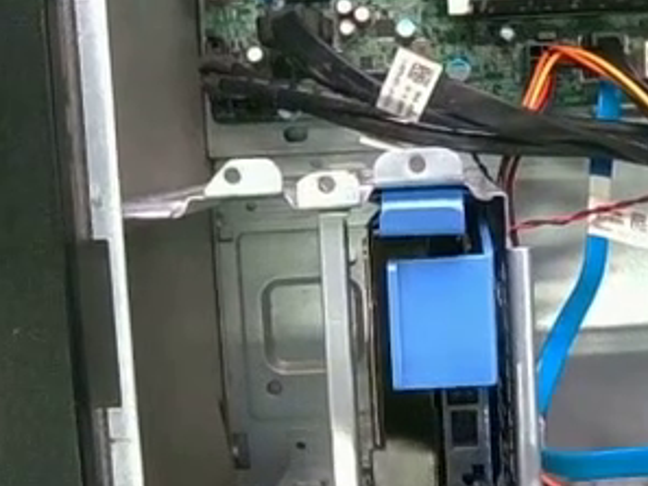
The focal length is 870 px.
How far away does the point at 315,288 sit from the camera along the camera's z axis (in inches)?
13.04

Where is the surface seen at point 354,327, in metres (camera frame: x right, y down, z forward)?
(0.007, 0.017, 0.179)

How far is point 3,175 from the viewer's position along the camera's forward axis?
0.530 ft

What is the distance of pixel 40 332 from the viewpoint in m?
0.164

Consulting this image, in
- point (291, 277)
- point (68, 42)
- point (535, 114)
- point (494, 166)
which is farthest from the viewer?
point (291, 277)

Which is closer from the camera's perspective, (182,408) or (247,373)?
(182,408)

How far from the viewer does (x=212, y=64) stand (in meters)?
0.290

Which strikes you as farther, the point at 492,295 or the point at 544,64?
the point at 544,64

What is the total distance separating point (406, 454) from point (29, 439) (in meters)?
0.072

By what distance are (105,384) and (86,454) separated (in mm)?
13

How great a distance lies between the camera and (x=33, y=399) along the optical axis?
0.545 ft

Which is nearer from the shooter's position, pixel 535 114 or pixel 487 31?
pixel 535 114

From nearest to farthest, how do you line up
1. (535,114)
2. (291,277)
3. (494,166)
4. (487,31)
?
1. (535,114)
2. (494,166)
3. (487,31)
4. (291,277)

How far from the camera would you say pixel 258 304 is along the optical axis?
0.334m

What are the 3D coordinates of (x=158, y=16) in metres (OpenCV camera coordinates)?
(-0.047, -0.065, 0.251)

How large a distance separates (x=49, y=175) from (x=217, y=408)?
0.173m

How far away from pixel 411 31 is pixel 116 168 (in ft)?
0.518

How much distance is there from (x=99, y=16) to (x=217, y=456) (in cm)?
18.8

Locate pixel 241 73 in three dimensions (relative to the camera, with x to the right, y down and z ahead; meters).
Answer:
(-0.026, -0.054, 0.278)

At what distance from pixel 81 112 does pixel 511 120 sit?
120mm

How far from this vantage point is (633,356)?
0.324 meters

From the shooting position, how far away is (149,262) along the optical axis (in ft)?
0.823

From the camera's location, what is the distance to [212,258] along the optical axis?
1.086ft
